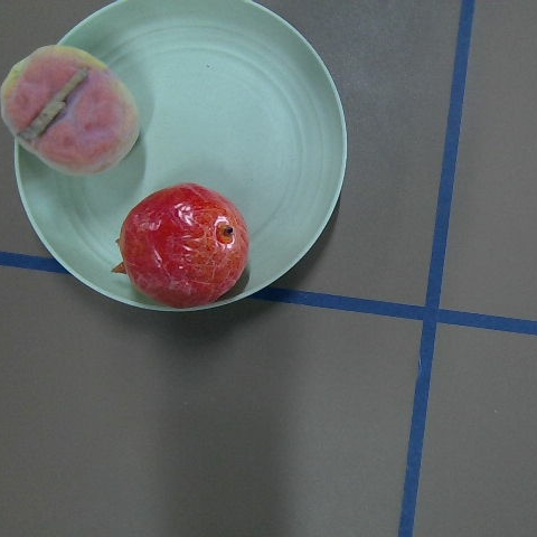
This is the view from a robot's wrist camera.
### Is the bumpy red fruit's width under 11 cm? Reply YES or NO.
YES.

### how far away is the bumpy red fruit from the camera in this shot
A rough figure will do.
31 cm.

